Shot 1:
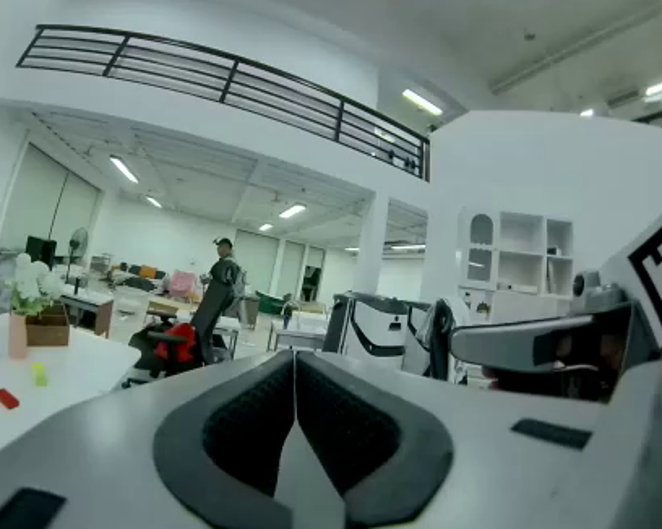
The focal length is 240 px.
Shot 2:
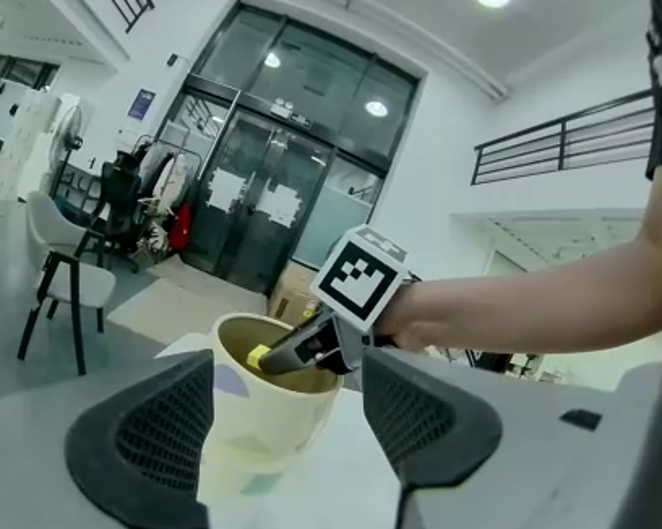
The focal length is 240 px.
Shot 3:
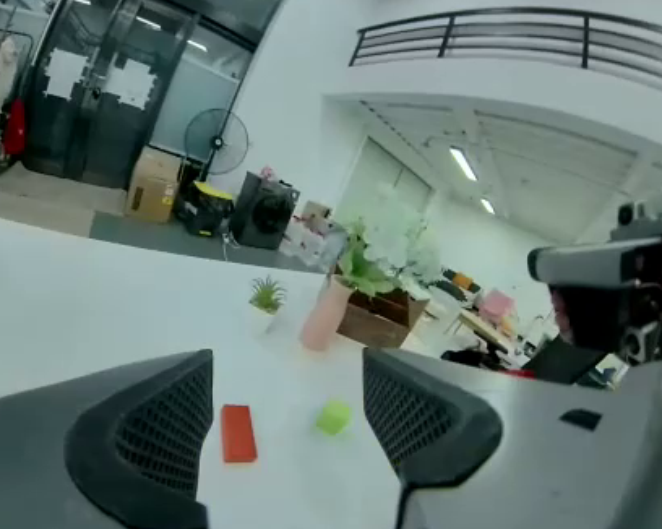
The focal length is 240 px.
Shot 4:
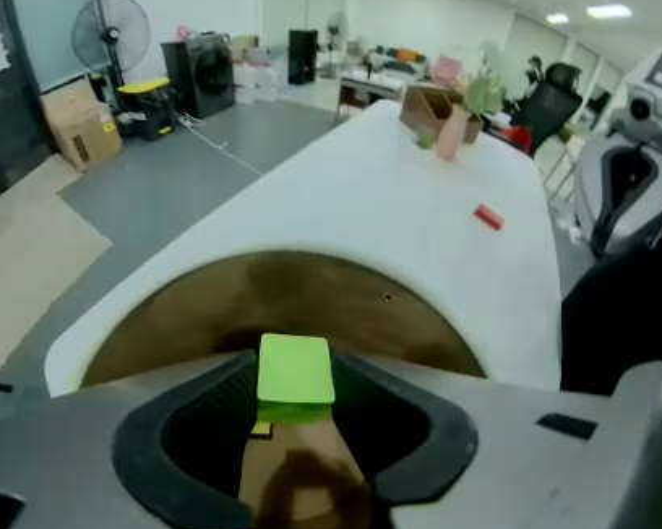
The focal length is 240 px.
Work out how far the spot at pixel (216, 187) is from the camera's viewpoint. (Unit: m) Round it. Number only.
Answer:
1.5
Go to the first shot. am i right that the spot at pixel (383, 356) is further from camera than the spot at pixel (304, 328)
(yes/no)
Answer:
No.
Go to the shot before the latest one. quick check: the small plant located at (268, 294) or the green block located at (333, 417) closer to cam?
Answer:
green block
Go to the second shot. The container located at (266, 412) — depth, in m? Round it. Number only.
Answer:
0.2
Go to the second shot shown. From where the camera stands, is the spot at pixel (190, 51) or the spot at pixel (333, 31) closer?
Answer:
spot at pixel (190, 51)
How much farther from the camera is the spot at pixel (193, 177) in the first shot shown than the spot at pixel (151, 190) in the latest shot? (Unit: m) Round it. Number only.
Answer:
2.3
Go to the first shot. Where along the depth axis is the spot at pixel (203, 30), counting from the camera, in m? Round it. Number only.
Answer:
2.1
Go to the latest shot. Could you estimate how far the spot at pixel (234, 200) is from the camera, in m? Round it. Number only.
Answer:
0.4
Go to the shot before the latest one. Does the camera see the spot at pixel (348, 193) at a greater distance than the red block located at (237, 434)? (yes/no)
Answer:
Yes.
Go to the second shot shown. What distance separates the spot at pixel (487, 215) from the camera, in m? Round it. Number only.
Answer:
3.2
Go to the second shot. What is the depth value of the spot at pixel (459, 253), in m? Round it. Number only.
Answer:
3.9
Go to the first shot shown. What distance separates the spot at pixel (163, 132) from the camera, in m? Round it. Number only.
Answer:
2.0
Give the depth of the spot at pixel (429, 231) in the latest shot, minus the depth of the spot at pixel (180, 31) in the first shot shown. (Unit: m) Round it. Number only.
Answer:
-1.6
